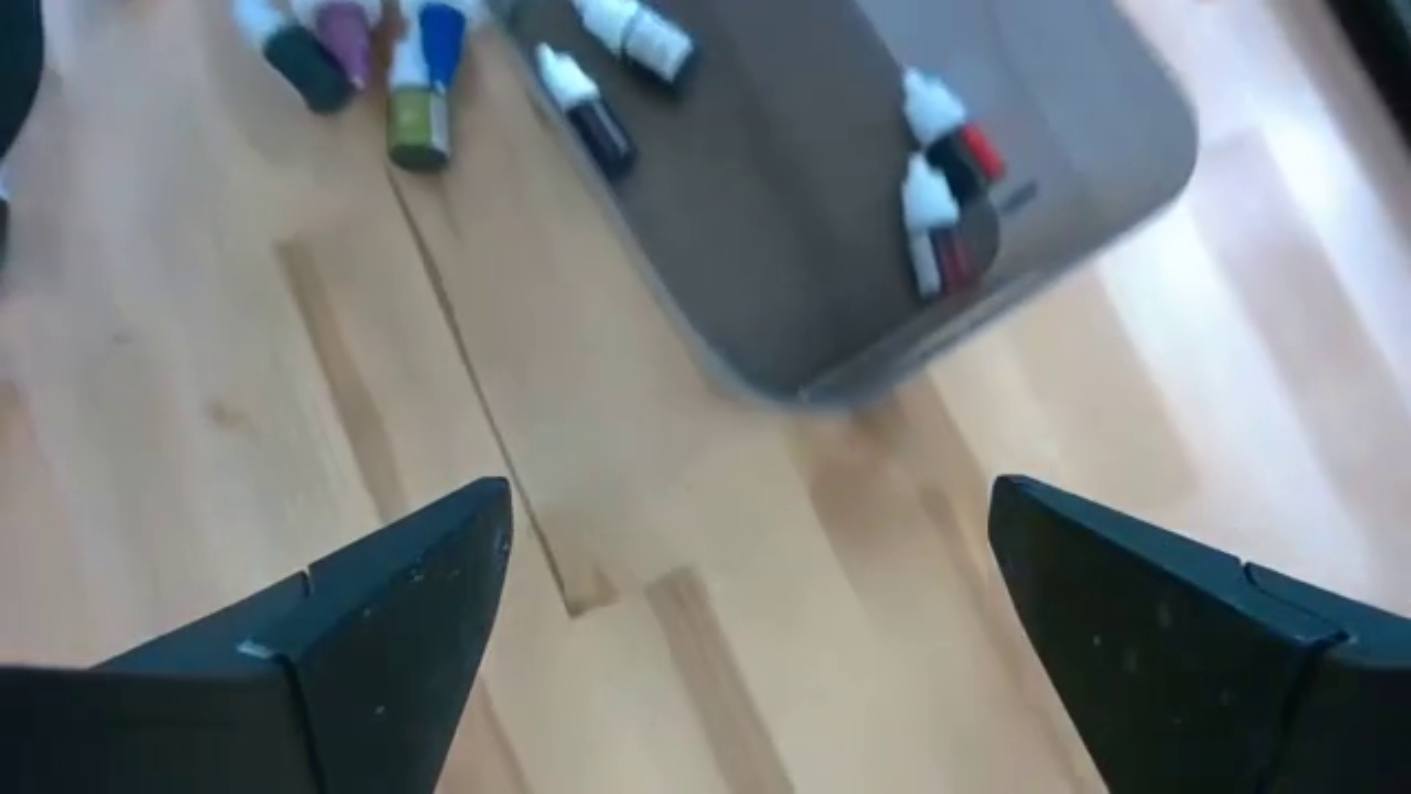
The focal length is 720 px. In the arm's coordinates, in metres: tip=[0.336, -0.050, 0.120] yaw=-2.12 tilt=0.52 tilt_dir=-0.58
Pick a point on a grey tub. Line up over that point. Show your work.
Grey tub: at (885, 221)
Where the gripper would land: (726, 517)
Error right in the picture ≈ 0.057 m
Error up in the picture ≈ 0.104 m
Picture right, in the arm's axes = (cos(yaw), sin(yaw)) = (cos(-2.12), sin(-2.12)) = (-0.522, -0.853)
Picture up, in the arm's axes = (-sin(yaw), cos(yaw)) = (0.853, -0.522)
Move = error right · picture right + error up · picture up = 0.057 · (-0.522, -0.853) + 0.104 · (0.853, -0.522) = (0.059, -0.103) m
Target = tip + move = (0.336, -0.050) + (0.059, -0.103) = (0.395, -0.153) m
Length of the move = √(0.059² + (-0.103)²) = 0.119 m
Lined up before the move (within 0.02 m)? 0.119 ≥ 0.02, so no
